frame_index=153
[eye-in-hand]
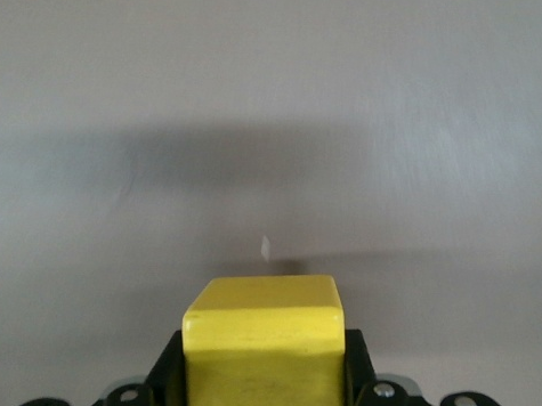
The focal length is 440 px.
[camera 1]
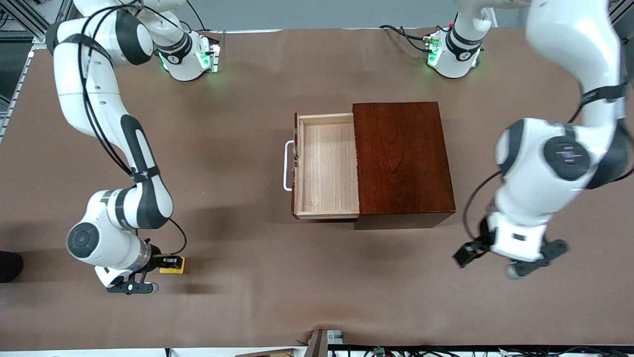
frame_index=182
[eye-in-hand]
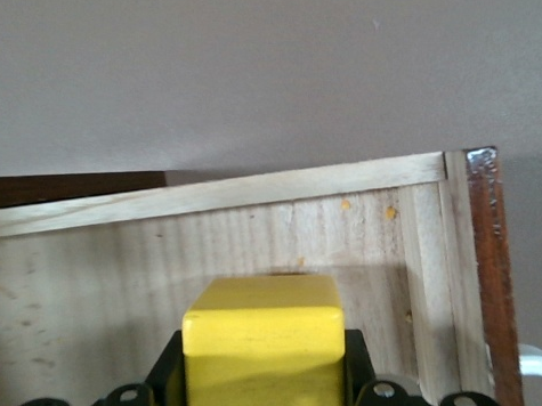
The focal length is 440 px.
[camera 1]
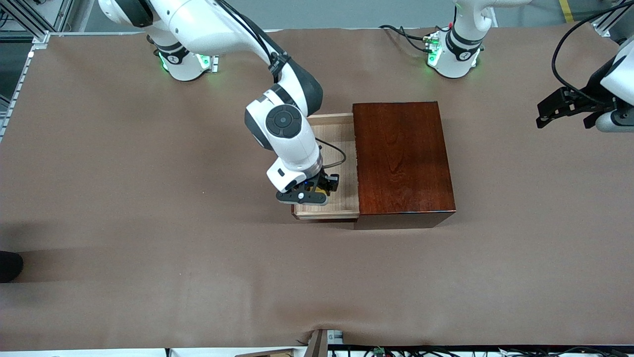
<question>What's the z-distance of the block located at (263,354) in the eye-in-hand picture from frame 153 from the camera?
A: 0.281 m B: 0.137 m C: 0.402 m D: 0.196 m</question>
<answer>B: 0.137 m</answer>
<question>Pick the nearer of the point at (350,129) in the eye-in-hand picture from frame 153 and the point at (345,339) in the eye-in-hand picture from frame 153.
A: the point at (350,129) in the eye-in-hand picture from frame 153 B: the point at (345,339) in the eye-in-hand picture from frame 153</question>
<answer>B: the point at (345,339) in the eye-in-hand picture from frame 153</answer>
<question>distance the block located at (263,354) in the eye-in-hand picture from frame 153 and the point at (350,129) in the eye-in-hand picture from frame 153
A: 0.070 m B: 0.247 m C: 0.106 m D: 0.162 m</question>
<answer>C: 0.106 m</answer>
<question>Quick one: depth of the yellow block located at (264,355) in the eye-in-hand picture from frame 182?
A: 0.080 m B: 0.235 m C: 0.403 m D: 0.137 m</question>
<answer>D: 0.137 m</answer>
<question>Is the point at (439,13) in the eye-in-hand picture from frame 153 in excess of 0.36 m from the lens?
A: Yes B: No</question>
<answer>B: No</answer>
